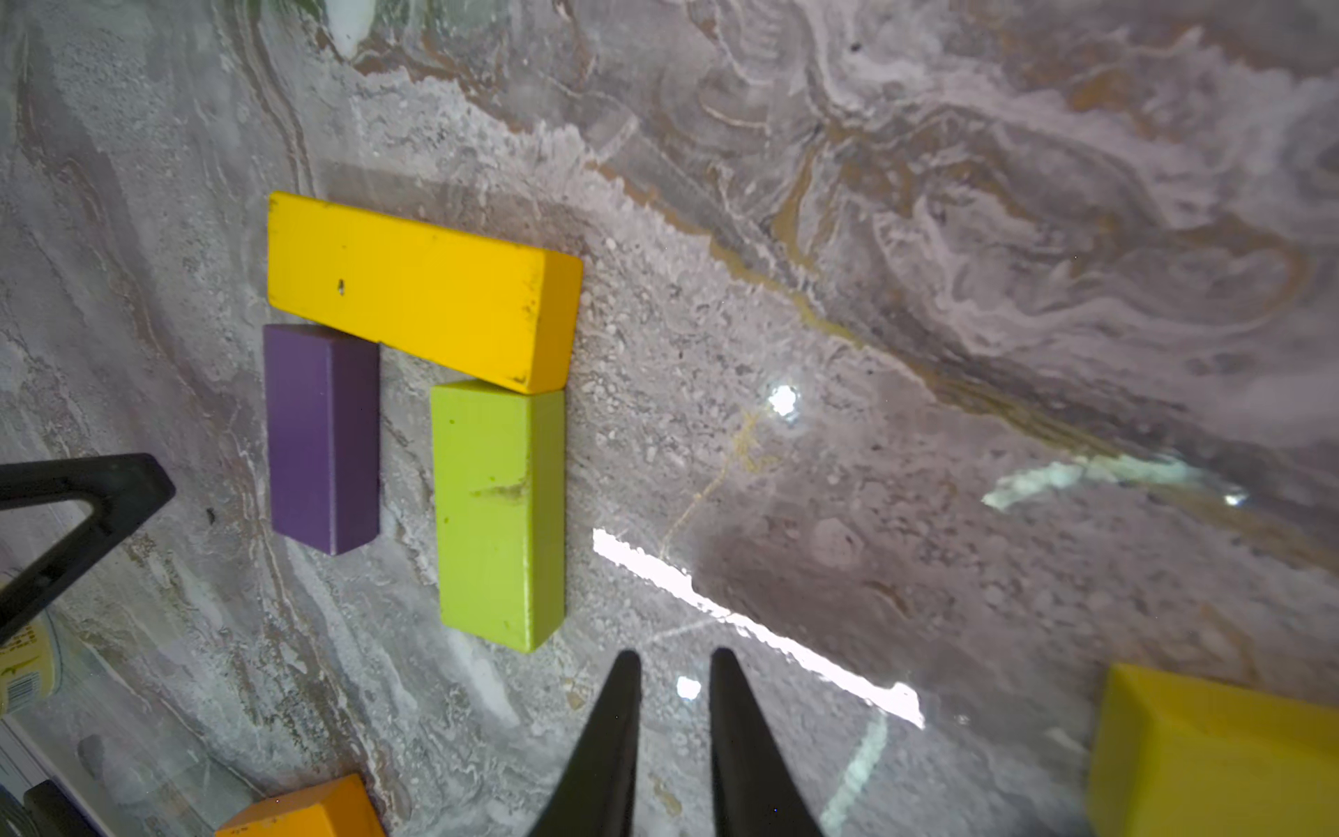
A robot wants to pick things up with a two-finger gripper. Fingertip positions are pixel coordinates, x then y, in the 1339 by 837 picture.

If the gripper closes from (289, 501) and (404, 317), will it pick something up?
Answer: No

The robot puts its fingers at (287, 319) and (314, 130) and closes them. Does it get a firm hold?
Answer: No

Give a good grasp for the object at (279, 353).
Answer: [[429, 392], [462, 178]]

